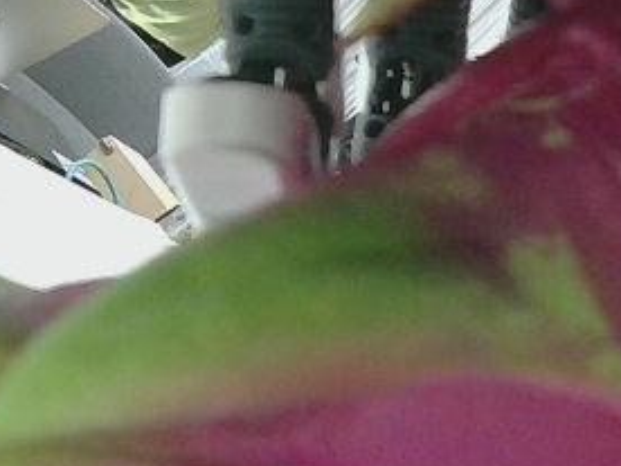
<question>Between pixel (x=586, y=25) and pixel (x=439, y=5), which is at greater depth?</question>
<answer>Pixel (x=439, y=5)</answer>
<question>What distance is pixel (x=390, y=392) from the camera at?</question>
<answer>Roughly 97 mm</answer>
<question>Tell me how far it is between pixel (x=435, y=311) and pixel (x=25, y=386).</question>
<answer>Roughly 41 mm</answer>
